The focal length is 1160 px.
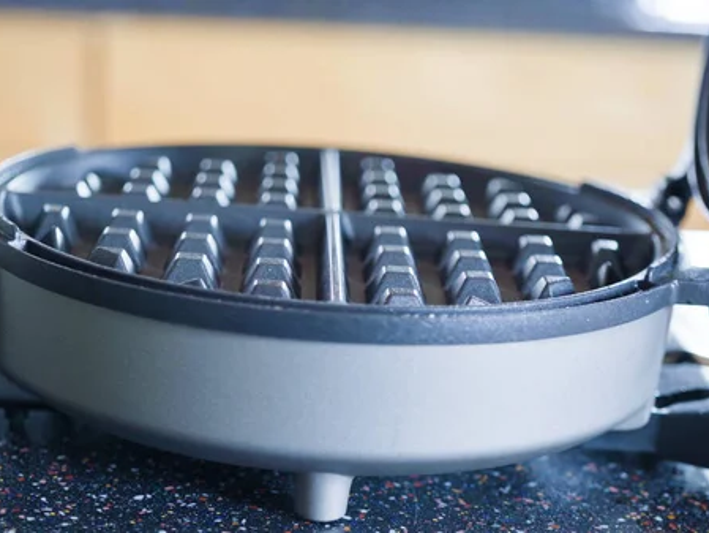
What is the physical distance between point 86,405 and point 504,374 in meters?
0.26

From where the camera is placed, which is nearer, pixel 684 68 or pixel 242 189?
pixel 242 189

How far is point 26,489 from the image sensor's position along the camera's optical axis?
78 centimetres

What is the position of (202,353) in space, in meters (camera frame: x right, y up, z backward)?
(-0.09, -0.05, -0.67)

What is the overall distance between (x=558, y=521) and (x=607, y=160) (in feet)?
7.07

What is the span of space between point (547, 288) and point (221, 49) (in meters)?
1.97

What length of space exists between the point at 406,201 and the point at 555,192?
0.49 ft

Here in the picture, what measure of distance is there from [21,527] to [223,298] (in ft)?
0.69

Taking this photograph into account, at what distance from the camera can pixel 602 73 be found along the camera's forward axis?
9.06ft

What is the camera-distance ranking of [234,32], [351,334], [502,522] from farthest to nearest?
[234,32] > [502,522] > [351,334]

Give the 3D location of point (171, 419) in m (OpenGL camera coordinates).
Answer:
(-0.11, -0.09, -0.69)

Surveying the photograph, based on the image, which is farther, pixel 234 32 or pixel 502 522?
pixel 234 32

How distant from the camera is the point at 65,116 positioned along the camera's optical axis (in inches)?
107

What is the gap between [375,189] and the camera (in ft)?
3.55

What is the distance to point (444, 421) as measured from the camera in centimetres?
69

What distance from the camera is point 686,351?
1.07m

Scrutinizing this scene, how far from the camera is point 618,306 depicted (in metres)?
0.72

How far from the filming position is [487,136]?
2796 millimetres

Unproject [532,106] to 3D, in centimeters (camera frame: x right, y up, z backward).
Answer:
(43, 38, -277)

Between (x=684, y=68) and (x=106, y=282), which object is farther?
(x=684, y=68)

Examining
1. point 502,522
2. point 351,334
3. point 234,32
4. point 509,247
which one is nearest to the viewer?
point 351,334

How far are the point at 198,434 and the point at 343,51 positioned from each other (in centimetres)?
209

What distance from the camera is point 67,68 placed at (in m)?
2.66
